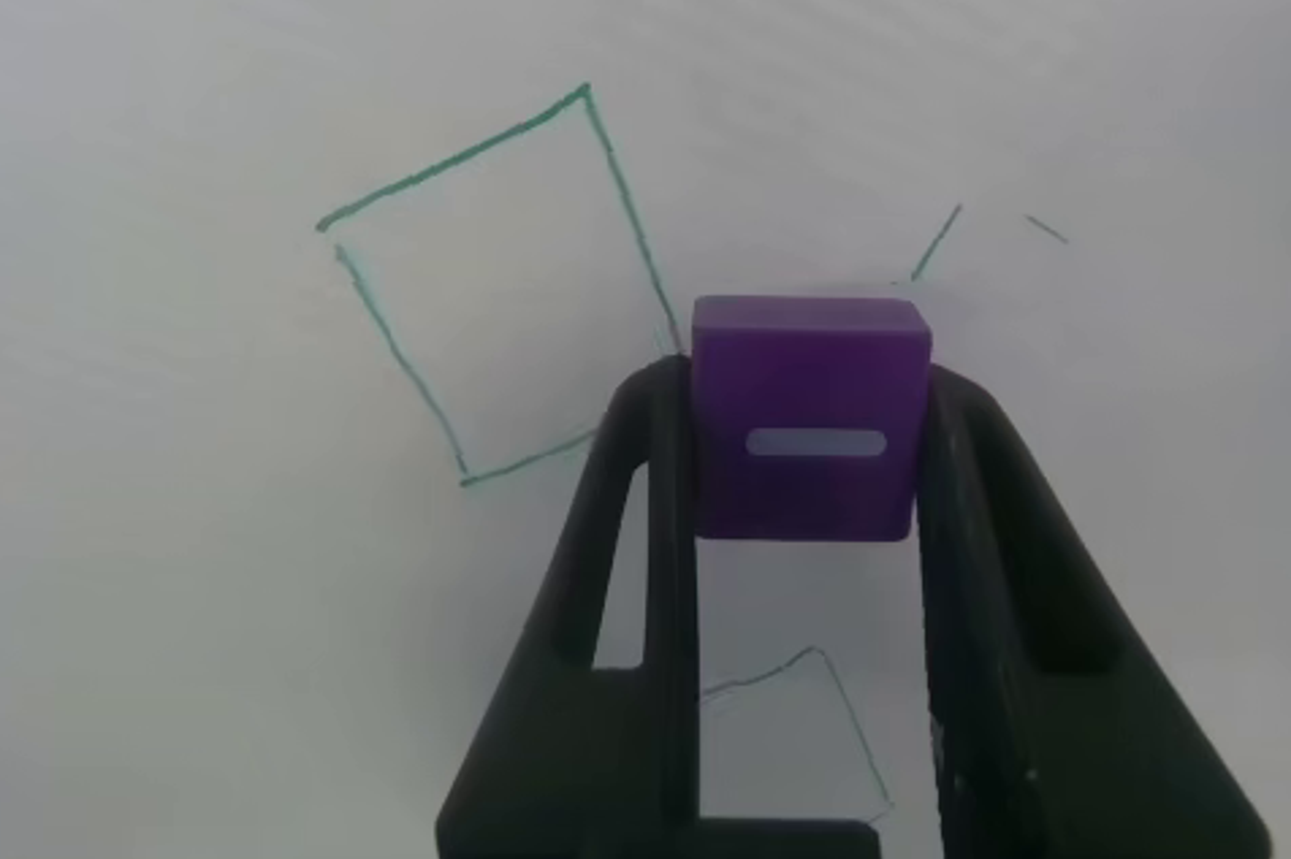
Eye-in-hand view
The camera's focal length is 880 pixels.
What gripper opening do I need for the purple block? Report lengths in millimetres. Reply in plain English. Width-wise, the purple block comes in at 28 mm.
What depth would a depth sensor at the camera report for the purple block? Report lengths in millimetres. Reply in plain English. In this image, the depth of the purple block is roughly 107 mm.
